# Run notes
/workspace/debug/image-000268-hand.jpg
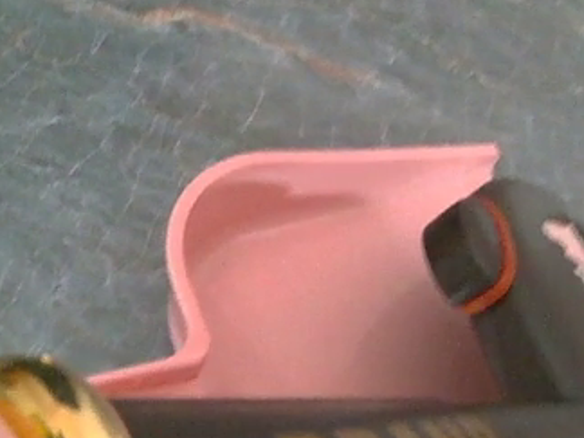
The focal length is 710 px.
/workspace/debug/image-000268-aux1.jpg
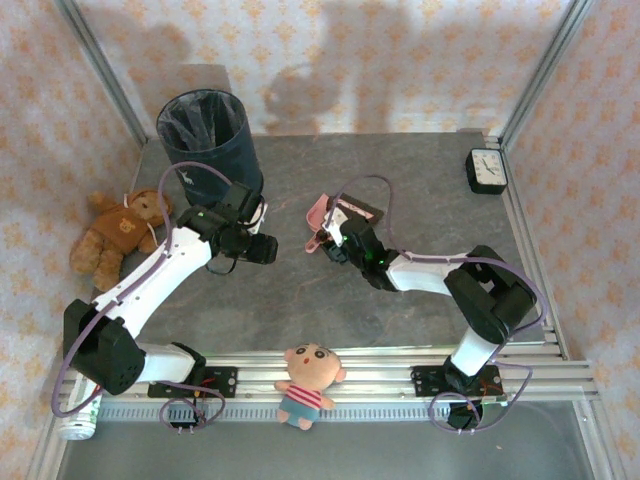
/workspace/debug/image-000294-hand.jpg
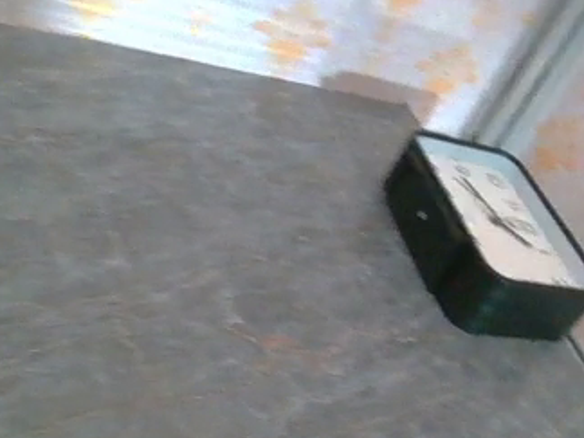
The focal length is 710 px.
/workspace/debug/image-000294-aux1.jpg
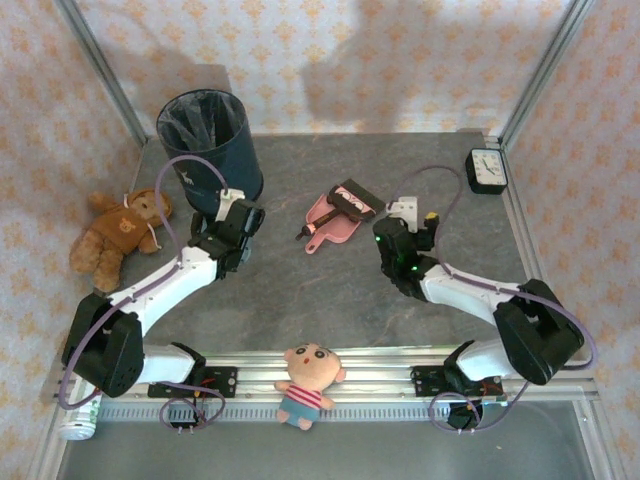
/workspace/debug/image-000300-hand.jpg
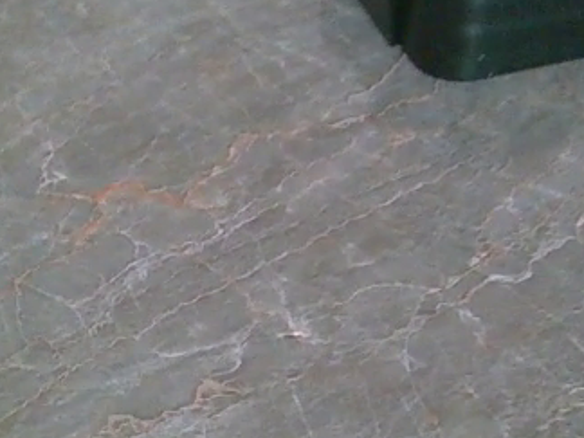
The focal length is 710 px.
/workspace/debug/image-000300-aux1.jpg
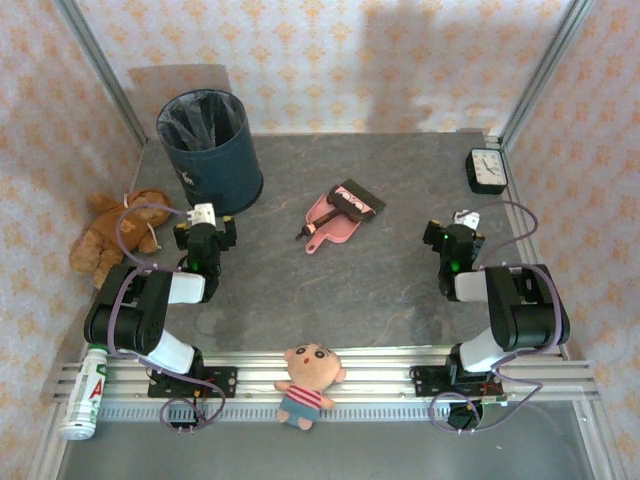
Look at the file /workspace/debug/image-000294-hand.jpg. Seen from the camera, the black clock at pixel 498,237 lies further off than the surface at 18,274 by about 4 in.
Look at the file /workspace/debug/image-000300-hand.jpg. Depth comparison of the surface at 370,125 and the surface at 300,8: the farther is the surface at 300,8.
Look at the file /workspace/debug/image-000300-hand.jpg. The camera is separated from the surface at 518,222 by 8 in.
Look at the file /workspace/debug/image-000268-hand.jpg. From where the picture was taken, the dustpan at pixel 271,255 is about 8 in away.
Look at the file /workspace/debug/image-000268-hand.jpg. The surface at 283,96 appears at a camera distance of 10 in.
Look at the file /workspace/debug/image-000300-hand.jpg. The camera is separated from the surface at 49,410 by 7 in.
